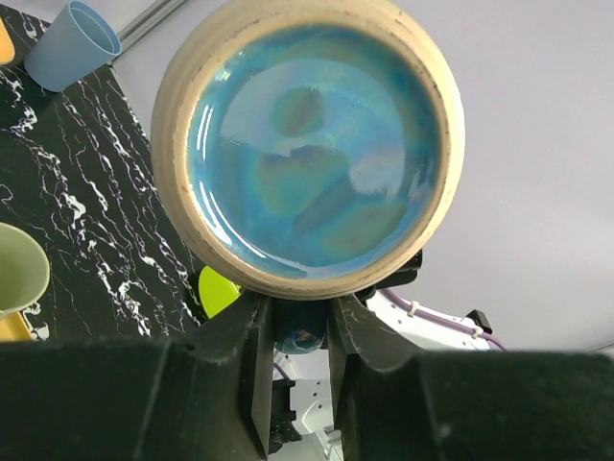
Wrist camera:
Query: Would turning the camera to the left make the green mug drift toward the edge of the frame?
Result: no
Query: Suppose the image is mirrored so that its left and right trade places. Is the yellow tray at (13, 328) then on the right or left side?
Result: right
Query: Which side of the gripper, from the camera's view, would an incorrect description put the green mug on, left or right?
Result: right
